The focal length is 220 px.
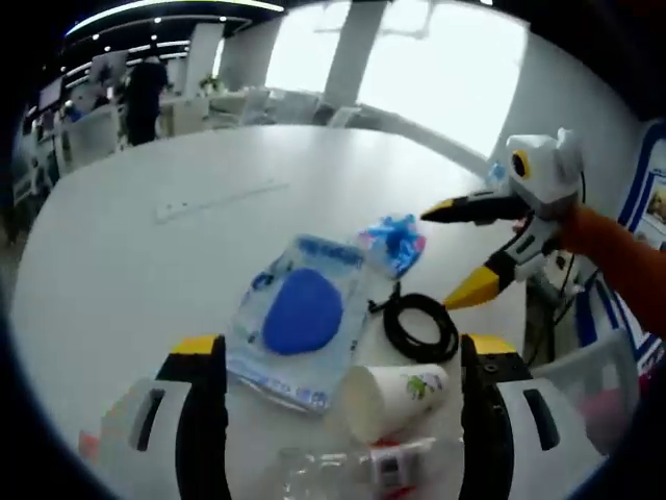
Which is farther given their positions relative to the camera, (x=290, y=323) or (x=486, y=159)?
(x=486, y=159)

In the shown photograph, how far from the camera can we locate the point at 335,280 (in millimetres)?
270

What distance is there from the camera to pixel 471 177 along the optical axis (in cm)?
130.2

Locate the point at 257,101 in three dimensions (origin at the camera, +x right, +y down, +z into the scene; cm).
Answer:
(-98.9, -168.4, 206.3)

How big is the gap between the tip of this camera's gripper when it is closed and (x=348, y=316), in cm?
11.6

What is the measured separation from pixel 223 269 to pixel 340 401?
8.14 inches

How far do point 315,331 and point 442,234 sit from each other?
1.274 feet

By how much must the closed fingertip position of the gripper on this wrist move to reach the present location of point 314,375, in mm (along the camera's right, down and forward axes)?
(-23, 73, 59)

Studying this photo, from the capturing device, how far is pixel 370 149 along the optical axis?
96.9cm

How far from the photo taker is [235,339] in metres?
0.184

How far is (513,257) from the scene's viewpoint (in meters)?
0.149

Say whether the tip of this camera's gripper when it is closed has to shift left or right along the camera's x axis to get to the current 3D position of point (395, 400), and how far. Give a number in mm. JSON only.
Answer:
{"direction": "right", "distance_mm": 41}

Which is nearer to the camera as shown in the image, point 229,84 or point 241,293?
point 241,293

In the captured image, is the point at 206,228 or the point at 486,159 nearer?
the point at 206,228

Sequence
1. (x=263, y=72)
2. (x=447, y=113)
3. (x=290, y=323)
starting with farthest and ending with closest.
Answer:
(x=263, y=72), (x=447, y=113), (x=290, y=323)

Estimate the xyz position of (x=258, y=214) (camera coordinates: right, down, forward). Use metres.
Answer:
(-0.143, -0.053, 0.359)

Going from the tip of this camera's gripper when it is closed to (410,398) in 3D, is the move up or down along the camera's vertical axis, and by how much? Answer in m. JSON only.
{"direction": "down", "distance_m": 0.063}

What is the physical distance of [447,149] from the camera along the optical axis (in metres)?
1.977

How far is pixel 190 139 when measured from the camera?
0.609 metres

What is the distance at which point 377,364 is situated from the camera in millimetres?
209

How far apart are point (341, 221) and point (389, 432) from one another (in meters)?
0.345

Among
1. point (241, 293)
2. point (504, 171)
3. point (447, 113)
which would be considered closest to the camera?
point (241, 293)

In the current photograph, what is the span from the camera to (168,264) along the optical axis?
226 millimetres

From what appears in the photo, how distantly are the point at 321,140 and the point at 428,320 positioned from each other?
85.3 centimetres

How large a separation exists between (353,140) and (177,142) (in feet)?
2.687

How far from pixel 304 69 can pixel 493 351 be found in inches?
158.38

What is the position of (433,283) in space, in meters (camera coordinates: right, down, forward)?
(0.149, 0.063, 0.334)
